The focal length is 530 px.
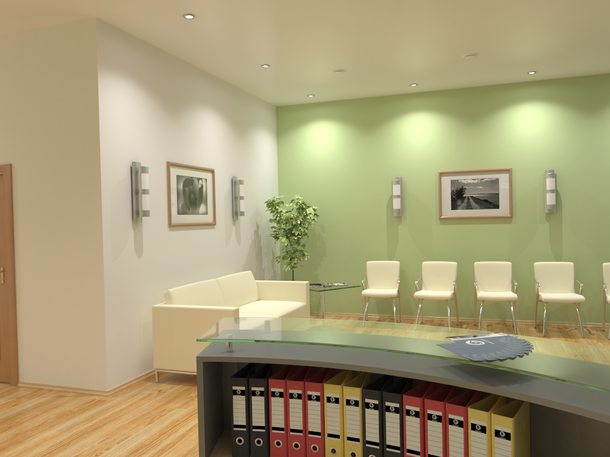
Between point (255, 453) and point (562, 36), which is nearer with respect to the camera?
point (255, 453)

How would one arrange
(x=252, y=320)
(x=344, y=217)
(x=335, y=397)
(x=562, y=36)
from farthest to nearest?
1. (x=344, y=217)
2. (x=562, y=36)
3. (x=252, y=320)
4. (x=335, y=397)

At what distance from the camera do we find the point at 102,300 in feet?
15.4

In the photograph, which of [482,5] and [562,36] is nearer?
[482,5]

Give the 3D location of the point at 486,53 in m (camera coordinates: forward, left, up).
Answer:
(5.96, -2.04, 1.97)

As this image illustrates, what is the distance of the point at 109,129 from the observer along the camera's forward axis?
4.77 metres

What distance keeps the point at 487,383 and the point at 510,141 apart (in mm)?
6554

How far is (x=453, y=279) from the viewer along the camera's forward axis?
736 cm

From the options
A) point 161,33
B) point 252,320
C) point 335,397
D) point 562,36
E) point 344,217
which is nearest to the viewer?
point 335,397

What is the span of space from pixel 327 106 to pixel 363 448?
7007 mm

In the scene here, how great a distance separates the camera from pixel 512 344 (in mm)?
1623

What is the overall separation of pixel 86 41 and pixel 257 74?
2.36 meters

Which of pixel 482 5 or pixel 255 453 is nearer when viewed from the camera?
pixel 255 453

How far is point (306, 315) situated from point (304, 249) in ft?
6.52

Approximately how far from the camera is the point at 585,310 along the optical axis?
23.2ft

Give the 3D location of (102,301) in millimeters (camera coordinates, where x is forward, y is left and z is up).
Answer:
(4691, 1801, -648)

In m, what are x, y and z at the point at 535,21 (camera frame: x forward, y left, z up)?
(4.99, -2.18, 1.96)

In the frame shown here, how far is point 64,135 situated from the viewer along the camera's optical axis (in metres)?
4.79

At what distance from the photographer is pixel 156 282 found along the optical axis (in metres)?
5.40

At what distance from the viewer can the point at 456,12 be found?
15.5 feet

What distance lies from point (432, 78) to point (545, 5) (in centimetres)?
242

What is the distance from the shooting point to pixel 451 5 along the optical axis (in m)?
4.56

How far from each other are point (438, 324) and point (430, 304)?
0.37 meters
